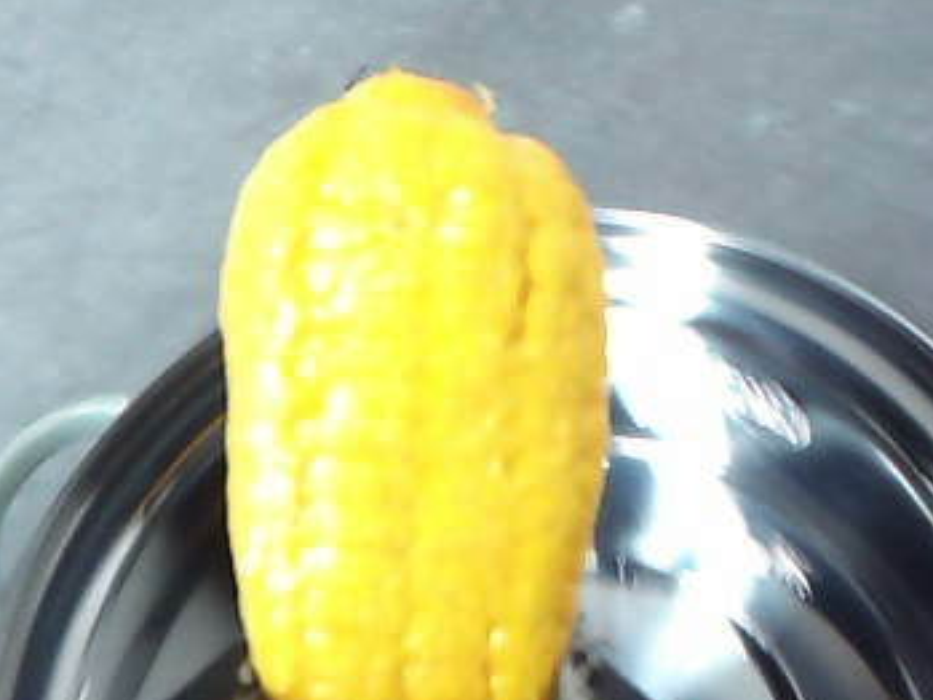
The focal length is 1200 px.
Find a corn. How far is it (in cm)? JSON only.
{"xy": [415, 265], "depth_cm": 10.8}
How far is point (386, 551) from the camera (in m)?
0.110
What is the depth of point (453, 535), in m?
0.111
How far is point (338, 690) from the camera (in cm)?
11.3
